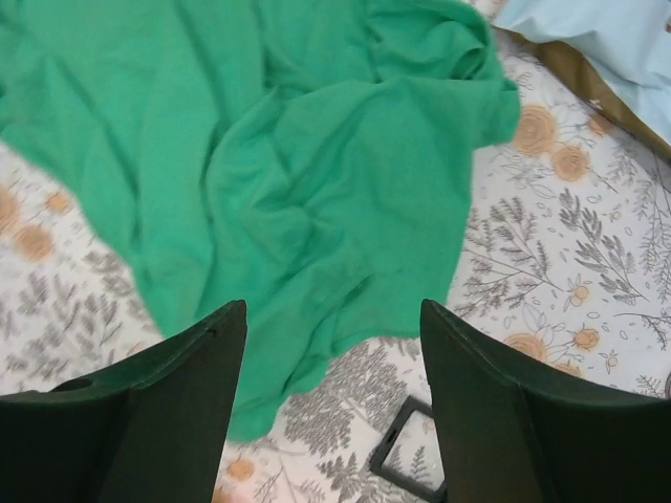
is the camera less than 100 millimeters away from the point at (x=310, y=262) No
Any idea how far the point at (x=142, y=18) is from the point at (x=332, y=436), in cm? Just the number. 34.8
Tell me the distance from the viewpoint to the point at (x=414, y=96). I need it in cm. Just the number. 30.4
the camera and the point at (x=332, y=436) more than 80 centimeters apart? No
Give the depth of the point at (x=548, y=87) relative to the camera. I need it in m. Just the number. 0.321
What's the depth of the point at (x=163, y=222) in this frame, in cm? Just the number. 29.6
